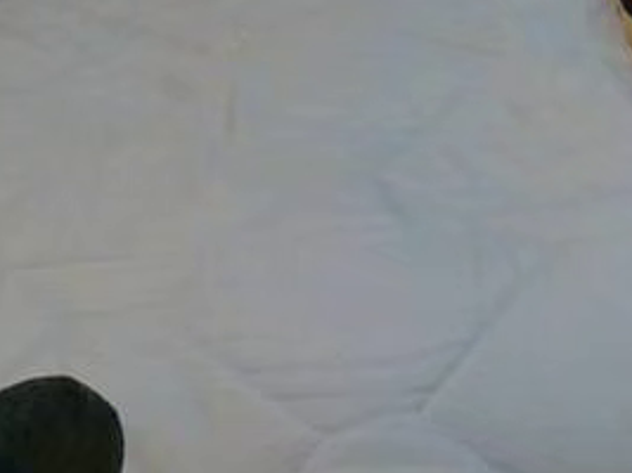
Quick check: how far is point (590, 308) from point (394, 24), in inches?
around 8.9 in
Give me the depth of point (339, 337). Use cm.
around 35.3 cm
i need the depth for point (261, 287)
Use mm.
around 380 mm
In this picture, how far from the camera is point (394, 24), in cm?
around 50.9 cm
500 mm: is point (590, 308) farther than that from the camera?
no
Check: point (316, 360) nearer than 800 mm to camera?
yes
